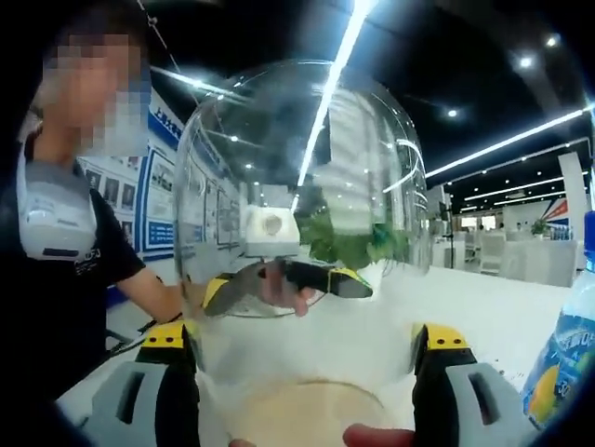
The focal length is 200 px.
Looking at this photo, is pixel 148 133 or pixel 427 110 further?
pixel 427 110

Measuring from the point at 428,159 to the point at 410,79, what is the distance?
2201 mm

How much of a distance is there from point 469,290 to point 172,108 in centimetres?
313.2

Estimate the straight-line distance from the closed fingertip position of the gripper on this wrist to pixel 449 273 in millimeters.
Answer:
990

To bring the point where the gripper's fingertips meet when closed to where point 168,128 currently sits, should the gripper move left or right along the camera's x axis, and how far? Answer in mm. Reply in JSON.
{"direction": "left", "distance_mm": 1716}

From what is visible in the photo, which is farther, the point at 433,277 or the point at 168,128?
the point at 168,128

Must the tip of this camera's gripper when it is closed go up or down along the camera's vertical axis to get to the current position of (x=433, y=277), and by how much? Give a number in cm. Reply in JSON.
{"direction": "down", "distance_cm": 16.7}

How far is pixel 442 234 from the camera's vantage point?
10.386 feet

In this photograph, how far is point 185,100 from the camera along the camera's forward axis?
1.945 m

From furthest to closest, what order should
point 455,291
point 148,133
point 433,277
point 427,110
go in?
point 427,110 → point 148,133 → point 433,277 → point 455,291

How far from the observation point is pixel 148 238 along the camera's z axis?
1.601m

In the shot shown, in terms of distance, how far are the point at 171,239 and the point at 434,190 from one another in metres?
5.284

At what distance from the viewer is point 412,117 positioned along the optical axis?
7.877ft

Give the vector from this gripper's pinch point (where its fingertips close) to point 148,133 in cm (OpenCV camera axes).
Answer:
(-167.2, -106.7, 127.0)

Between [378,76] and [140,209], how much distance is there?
122.20 inches

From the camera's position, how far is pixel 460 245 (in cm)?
309.4

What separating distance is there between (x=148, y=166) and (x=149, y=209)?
0.462m

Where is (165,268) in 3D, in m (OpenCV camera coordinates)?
(-1.701, 0.476, 1.915)

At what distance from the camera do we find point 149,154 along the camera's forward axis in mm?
1498

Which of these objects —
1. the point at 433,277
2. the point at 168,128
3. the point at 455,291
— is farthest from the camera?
the point at 168,128

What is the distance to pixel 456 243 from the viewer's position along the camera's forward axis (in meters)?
3.088

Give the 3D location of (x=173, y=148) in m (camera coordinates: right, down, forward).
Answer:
(-1.716, -1.051, 1.984)

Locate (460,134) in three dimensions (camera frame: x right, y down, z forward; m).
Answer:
(2.708, -1.652, 2.330)

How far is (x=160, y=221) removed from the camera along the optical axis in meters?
1.845

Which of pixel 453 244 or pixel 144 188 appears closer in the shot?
pixel 144 188

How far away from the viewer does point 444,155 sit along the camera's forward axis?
10.142 feet

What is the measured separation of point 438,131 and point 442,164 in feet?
3.899
